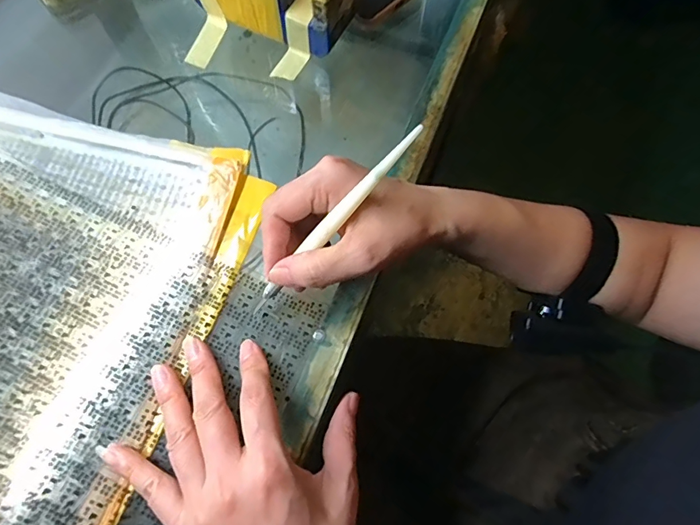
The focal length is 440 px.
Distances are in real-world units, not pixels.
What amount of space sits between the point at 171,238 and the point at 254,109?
12.33 inches

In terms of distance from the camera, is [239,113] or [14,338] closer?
[14,338]

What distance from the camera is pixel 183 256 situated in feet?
0.962

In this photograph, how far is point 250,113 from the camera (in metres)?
0.554

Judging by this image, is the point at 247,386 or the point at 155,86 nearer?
the point at 247,386

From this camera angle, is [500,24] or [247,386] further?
[500,24]

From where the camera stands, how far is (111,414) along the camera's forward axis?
26.0cm

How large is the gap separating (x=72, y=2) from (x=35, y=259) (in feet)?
0.840

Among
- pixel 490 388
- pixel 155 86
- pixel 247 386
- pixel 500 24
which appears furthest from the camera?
pixel 155 86

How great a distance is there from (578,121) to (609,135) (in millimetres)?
119

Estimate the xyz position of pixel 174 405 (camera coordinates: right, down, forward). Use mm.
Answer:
(-101, 82, 252)

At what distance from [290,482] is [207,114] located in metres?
0.474

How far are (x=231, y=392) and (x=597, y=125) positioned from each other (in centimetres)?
175.8

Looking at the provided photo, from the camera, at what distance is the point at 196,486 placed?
225 mm

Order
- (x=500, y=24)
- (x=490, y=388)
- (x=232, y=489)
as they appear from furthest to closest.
(x=490, y=388)
(x=500, y=24)
(x=232, y=489)

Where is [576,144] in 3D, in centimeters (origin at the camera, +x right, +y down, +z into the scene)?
(89.8, -46.8, 173.5)

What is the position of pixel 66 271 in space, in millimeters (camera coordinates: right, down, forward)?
(-187, 6, 288)

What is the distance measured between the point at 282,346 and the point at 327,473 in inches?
3.11

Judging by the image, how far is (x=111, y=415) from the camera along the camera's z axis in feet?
0.852

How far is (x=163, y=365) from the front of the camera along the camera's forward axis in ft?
0.866

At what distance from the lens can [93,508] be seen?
0.244m

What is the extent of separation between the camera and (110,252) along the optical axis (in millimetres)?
292

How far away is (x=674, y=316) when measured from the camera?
12.15 inches
